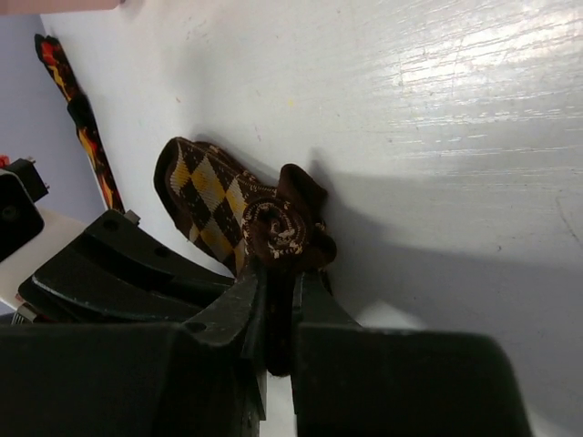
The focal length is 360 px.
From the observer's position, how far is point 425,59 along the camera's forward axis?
96 millimetres

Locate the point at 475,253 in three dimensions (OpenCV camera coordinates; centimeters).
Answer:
(5.1, 1.1, 10.2)

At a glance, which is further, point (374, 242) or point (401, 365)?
point (374, 242)

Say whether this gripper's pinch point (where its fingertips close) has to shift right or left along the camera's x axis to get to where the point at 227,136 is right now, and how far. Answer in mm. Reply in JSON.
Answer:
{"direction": "left", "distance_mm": 34}

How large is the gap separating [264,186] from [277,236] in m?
0.047

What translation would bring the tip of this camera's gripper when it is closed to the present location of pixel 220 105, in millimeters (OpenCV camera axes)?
(-37, -79, 43)

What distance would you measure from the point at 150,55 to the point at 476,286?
25.2cm

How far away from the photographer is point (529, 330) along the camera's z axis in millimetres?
96

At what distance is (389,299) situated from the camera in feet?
0.446

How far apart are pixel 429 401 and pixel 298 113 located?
129mm

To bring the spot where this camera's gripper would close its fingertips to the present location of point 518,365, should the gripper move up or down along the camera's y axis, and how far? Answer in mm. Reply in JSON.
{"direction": "down", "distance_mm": 24}

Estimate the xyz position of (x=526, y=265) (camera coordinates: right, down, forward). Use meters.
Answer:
(0.059, 0.013, 0.092)

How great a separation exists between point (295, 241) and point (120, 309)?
9.7cm

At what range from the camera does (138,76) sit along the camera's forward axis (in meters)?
0.286

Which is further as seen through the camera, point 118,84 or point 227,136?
point 118,84

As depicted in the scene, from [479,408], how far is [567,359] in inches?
3.32

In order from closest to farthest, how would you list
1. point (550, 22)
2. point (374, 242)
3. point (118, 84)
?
1. point (550, 22)
2. point (374, 242)
3. point (118, 84)

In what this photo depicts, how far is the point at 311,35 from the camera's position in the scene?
125 mm

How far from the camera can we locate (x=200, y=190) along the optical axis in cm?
20.9

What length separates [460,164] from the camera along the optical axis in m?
0.097

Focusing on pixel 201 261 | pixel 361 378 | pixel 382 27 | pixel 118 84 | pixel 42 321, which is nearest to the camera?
pixel 361 378

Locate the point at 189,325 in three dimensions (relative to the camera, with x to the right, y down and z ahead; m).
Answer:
(-0.023, 0.023, 0.075)

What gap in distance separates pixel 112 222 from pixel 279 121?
11.5 cm

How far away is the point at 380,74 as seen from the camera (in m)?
0.108

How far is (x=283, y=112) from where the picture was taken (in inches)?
5.95

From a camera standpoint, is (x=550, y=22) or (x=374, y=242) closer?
(x=550, y=22)

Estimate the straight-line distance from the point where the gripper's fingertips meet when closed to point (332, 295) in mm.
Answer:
32
